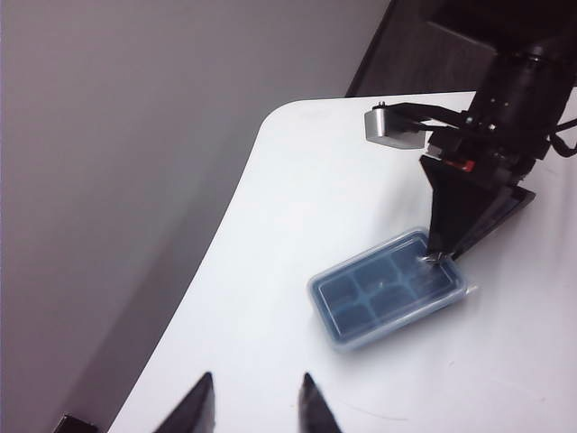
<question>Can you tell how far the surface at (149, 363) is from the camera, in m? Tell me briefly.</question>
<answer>The surface at (149, 363) sits 0.394 m from the camera.</answer>
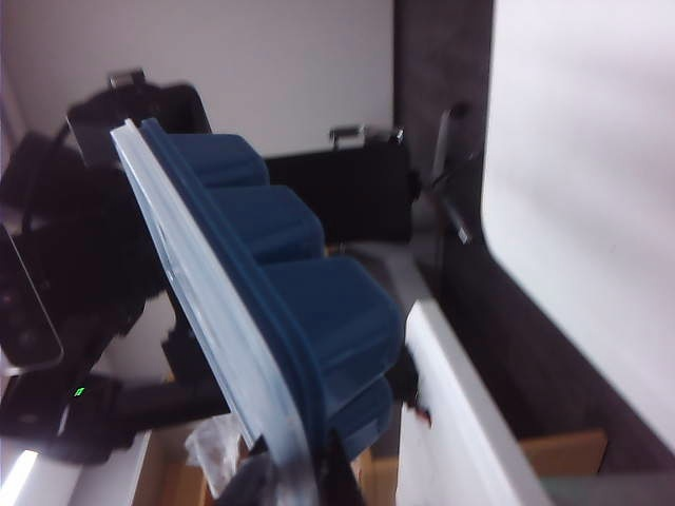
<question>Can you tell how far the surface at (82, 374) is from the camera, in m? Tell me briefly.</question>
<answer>The surface at (82, 374) sits 0.435 m from the camera.</answer>
